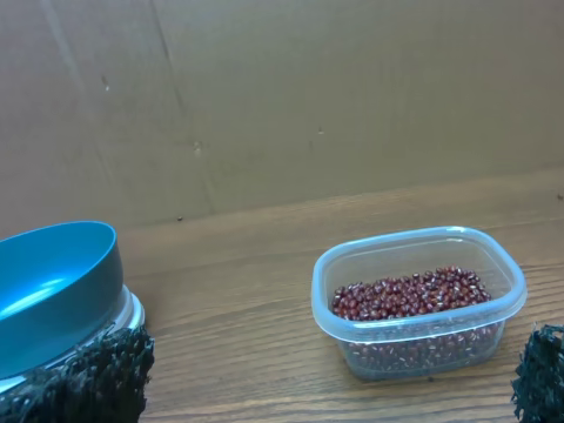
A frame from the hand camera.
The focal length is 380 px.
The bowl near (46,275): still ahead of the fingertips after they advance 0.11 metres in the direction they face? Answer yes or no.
Yes

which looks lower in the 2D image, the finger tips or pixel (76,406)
Pixel (76,406) is lower in the 2D image.

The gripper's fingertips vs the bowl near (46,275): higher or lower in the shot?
The gripper's fingertips are lower in the shot.

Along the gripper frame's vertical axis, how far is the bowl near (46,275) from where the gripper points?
The gripper should go 0.158 metres down.

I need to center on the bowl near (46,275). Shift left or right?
Left for the bowl near (46,275).

